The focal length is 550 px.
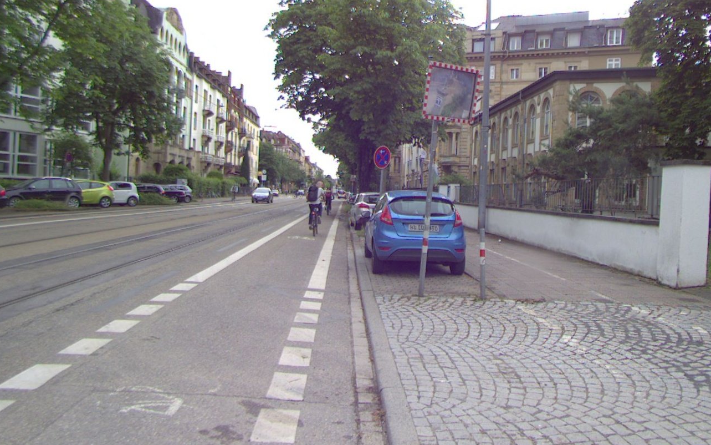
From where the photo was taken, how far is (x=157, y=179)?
175ft

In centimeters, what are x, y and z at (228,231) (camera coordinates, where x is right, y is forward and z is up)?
(-369, 1622, -22)

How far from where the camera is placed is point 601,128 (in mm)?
21672

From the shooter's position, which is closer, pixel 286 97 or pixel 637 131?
pixel 637 131

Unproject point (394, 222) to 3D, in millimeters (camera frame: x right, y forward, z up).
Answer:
(685, 9369, 11)

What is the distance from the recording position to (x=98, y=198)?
101 ft

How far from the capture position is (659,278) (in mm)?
8505

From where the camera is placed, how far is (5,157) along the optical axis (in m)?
36.5

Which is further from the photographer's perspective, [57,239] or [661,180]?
[57,239]

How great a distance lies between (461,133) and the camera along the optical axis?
191 ft

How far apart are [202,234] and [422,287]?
8.13 metres

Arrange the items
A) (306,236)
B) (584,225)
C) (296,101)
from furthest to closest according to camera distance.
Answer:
1. (296,101)
2. (306,236)
3. (584,225)

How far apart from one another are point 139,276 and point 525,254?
794cm

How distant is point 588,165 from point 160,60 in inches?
1206

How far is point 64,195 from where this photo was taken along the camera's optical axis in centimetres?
2567

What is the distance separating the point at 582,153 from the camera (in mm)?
22272

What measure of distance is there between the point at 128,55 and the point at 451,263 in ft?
99.6

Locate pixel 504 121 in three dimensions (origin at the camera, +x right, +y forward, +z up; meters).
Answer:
(10.96, 39.14, 7.09)

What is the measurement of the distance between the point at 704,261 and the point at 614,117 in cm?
1272

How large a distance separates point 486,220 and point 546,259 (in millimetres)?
8011

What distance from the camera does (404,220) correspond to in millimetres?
9344

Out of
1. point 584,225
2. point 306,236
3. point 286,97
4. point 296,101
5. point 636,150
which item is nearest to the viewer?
point 584,225

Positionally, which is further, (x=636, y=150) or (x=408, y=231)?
(x=636, y=150)
